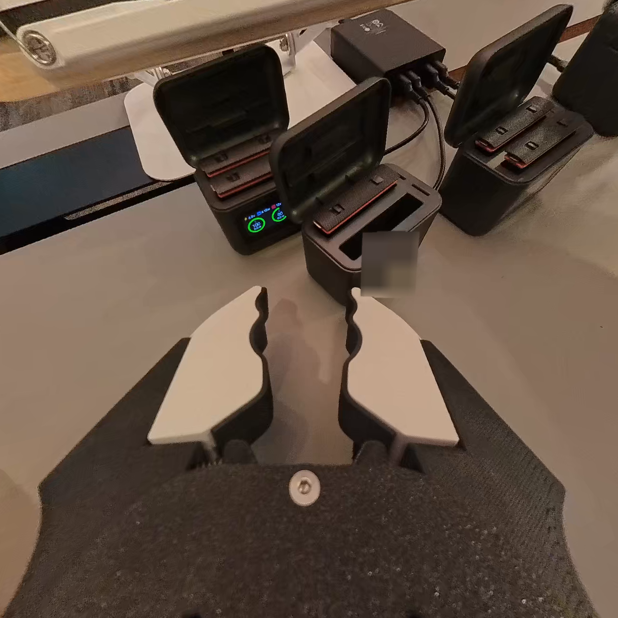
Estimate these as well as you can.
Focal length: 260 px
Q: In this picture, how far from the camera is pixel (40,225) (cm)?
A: 22.6 centimeters
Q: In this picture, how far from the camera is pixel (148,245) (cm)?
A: 20.9 centimeters
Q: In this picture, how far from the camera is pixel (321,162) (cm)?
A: 13.7 centimeters
